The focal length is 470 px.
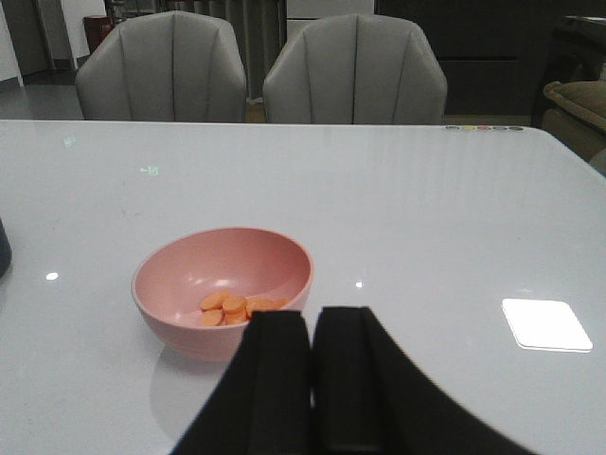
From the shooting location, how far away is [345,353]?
92 mm

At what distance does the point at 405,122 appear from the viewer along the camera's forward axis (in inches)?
49.11

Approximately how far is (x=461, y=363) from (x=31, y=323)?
1.131 feet

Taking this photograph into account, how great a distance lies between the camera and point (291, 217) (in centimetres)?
55.8

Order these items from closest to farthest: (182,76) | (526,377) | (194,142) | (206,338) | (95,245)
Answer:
1. (206,338)
2. (526,377)
3. (95,245)
4. (194,142)
5. (182,76)

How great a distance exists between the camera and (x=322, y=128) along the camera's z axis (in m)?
0.89

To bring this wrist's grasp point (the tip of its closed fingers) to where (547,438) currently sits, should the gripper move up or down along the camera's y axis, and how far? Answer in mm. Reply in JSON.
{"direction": "down", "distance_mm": 104}

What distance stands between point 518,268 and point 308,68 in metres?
0.95

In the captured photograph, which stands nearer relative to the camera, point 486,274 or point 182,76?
point 486,274

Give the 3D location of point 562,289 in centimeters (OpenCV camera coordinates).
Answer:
(23.7, 6.6, 42.5)

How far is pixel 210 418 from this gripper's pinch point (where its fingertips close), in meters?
0.04

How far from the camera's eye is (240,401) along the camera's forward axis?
0.259 ft

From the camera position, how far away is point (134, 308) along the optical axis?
406 millimetres

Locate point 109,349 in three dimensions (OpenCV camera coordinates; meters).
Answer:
(-0.147, 0.102, 0.362)

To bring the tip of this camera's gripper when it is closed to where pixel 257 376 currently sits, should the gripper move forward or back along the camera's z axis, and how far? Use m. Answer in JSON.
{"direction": "back", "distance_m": 0.031}

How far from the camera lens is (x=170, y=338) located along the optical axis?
1.017 ft

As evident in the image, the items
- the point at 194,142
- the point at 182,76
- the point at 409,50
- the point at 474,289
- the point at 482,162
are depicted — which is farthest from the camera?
the point at 182,76

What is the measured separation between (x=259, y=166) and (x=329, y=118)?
0.65 meters

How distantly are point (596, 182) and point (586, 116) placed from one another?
833mm

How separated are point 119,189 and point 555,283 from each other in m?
0.53

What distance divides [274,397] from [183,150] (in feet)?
2.44

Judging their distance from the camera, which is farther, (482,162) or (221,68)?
(221,68)

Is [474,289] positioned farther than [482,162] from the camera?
No

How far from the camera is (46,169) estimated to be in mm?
709

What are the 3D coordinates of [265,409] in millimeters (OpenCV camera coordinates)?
(-6, 32, 77)

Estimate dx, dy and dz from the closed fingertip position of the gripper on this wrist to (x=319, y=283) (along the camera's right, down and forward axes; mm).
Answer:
(15, 31, 316)

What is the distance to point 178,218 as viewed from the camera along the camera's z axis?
55.9cm
